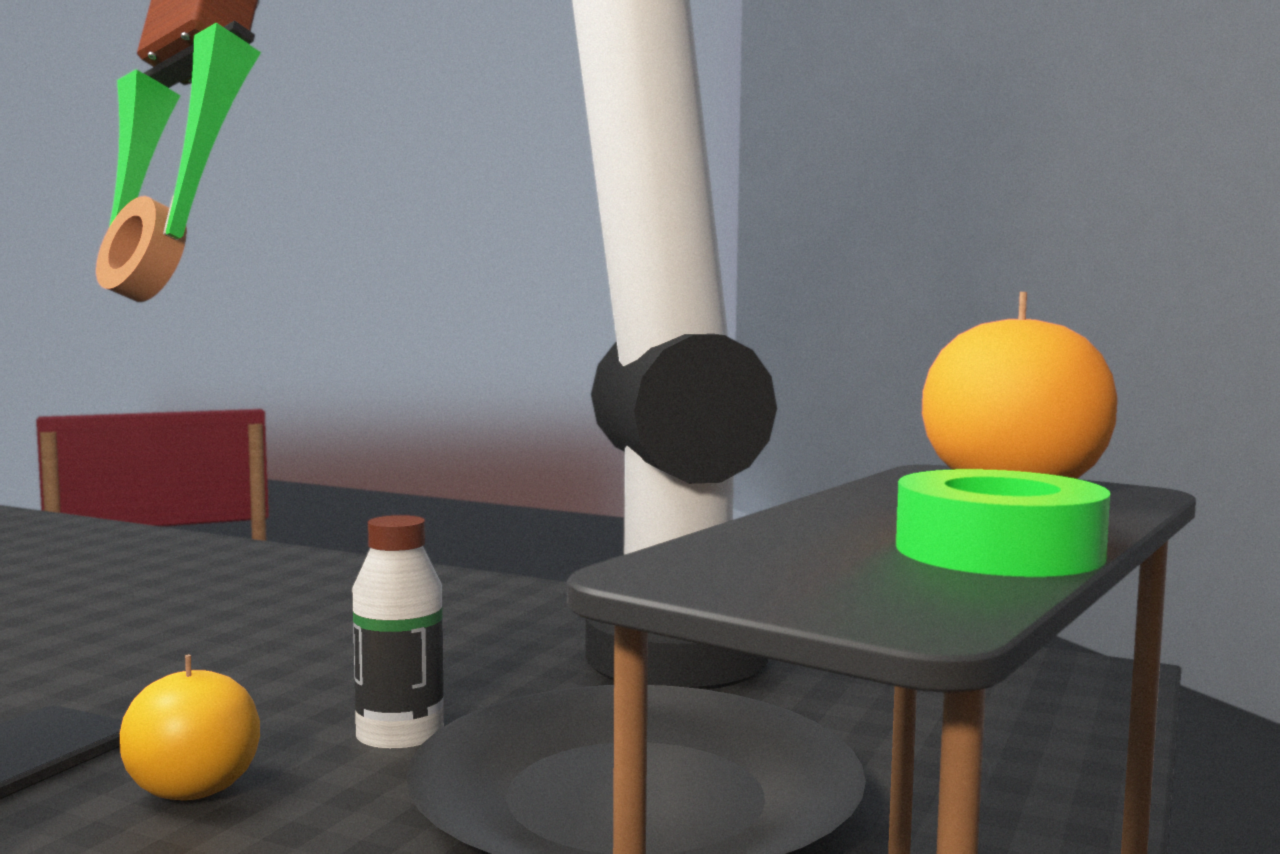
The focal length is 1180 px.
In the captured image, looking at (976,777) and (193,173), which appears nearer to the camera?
(976,777)

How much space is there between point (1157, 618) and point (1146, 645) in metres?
0.011

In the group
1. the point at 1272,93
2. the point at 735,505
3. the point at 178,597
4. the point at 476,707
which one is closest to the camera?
the point at 476,707

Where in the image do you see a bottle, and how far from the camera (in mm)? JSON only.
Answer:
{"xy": [398, 637], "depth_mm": 623}

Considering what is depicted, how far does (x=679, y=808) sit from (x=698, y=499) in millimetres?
222

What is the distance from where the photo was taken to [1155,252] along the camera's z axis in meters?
3.340

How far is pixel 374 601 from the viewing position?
62.2 centimetres

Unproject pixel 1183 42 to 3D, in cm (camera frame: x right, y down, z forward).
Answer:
(148.2, -104.8, 322.2)

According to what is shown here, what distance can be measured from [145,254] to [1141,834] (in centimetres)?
54.2

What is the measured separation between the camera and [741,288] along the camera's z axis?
18.384 ft

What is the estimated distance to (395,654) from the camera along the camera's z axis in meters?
0.624

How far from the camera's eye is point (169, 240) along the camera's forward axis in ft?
2.079

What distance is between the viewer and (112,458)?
231.8 cm

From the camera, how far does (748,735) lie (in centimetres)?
62.4

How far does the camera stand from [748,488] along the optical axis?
5.624 metres

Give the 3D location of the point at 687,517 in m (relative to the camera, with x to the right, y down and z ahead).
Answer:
(0.029, 0.056, 0.729)

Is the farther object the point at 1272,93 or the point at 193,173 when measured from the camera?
the point at 1272,93

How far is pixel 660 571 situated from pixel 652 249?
41.7cm
